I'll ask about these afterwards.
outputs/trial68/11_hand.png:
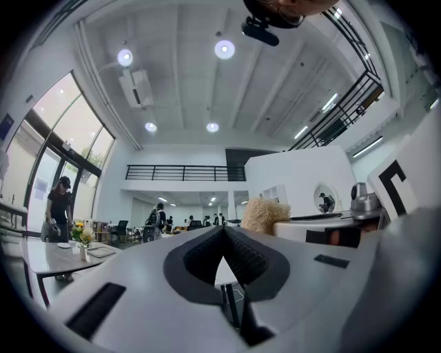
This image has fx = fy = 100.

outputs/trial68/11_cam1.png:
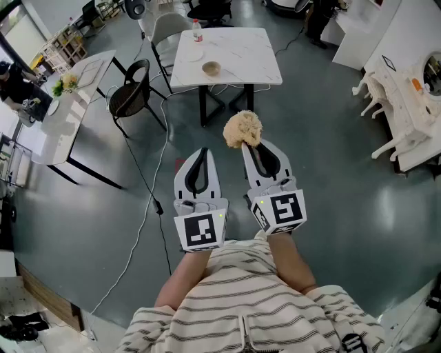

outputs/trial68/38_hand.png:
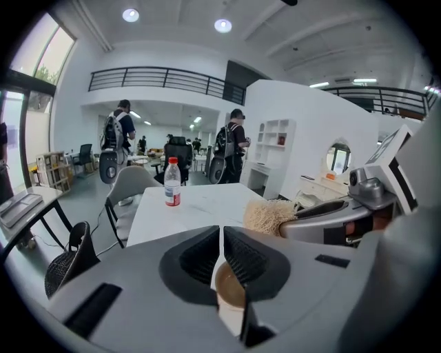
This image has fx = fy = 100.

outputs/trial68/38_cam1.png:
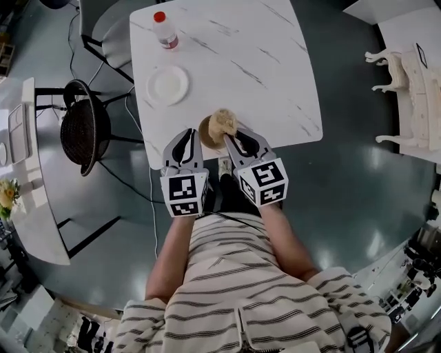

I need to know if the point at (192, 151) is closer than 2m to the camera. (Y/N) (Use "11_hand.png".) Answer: N
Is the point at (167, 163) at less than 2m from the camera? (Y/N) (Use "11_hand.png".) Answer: N
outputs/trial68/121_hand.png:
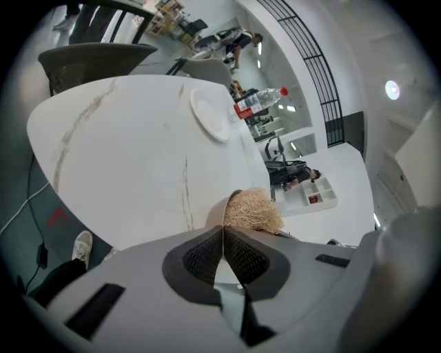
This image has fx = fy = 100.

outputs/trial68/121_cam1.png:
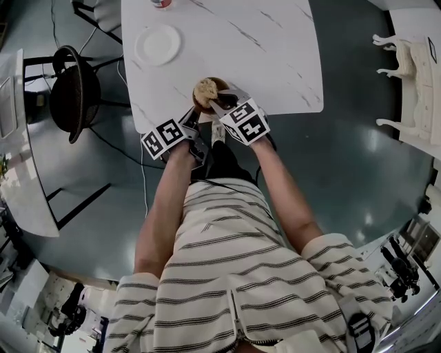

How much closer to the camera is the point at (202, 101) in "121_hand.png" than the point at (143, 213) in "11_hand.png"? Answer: 5.13m
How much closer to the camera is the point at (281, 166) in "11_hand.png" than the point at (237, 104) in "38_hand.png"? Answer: 0.79m
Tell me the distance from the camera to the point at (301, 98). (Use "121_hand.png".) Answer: 2.46m
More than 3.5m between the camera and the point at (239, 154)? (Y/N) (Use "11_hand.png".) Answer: Y
